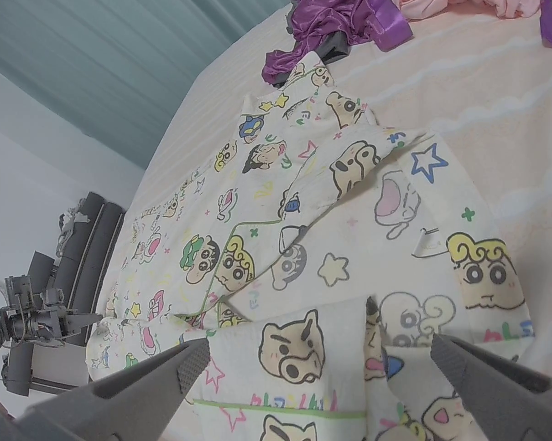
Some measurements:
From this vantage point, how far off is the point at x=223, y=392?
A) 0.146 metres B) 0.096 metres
A
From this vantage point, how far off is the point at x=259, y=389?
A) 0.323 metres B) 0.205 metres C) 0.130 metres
C
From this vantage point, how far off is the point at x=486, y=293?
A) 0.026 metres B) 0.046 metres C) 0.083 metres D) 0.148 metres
C
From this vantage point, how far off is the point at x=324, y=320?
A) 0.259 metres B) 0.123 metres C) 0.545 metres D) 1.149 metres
B
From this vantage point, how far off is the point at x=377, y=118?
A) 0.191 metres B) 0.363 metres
A
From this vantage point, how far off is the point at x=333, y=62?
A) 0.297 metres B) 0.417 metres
A
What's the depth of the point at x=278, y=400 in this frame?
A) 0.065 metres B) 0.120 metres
B
